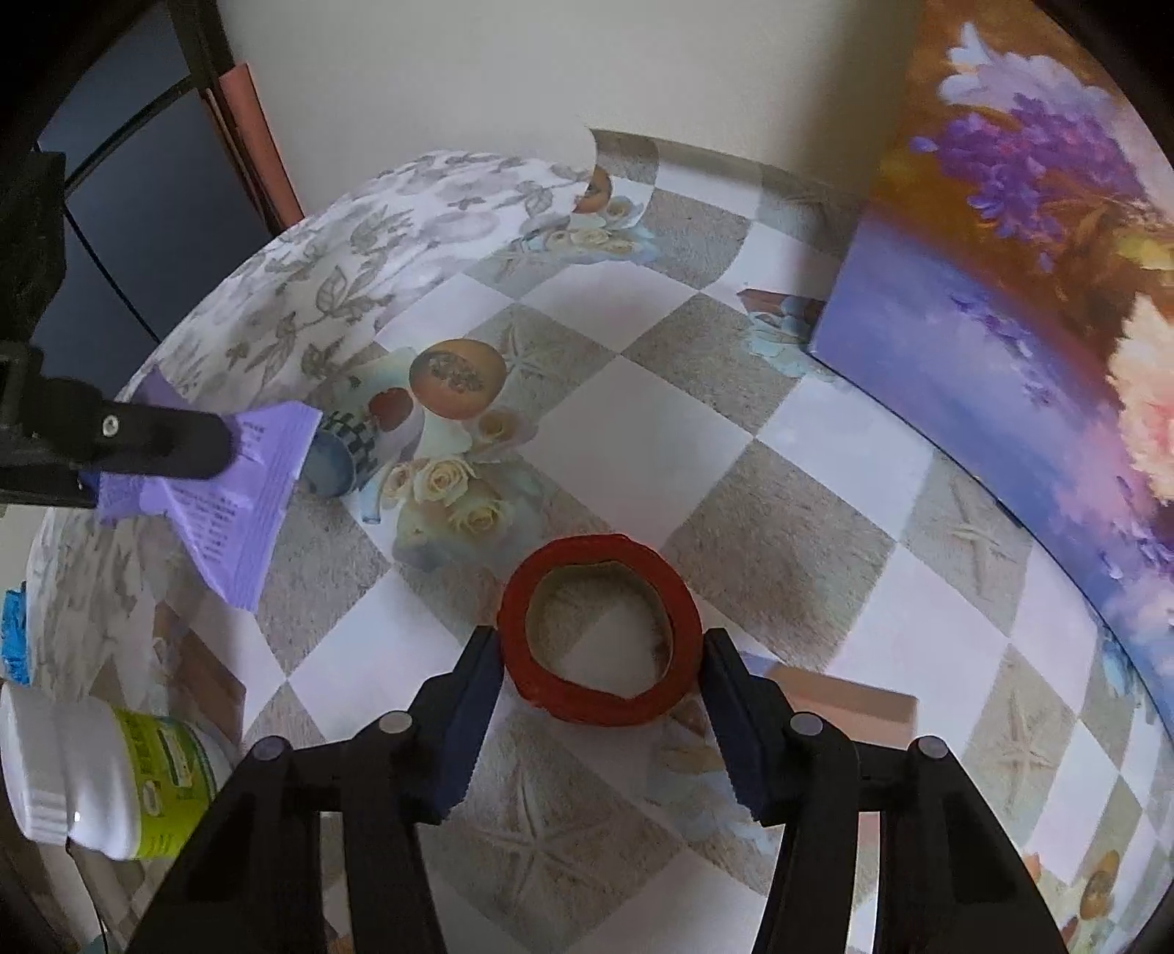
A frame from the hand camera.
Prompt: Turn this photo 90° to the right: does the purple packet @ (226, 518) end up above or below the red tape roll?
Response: Above.

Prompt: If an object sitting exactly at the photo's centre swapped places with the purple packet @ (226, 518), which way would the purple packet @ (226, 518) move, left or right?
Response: Right.

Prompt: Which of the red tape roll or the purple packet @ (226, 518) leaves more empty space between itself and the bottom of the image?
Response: The purple packet.

